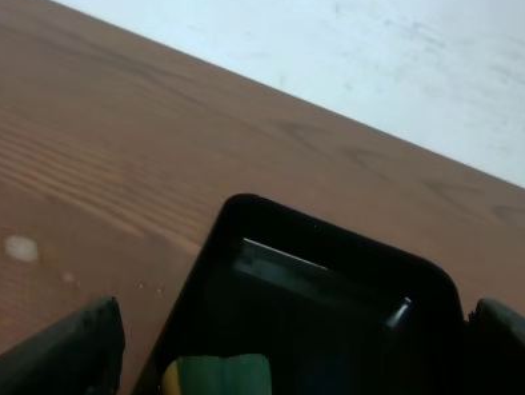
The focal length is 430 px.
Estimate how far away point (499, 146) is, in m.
0.602
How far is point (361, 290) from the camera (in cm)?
33.7
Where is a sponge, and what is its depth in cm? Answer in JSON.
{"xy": [216, 382], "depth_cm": 22.1}
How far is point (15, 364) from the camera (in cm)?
6.5
